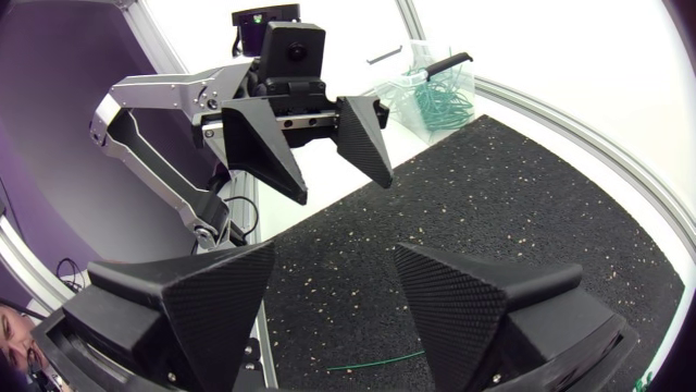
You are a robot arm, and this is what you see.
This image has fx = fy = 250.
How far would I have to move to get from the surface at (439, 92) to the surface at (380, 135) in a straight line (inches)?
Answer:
14.8 in
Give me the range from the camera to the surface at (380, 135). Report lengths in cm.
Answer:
15.6 cm
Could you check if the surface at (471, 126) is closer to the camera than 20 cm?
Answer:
nope
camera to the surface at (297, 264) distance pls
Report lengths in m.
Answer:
0.422 m
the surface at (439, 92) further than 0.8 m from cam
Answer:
nope
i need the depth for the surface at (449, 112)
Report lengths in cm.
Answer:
47.9 cm
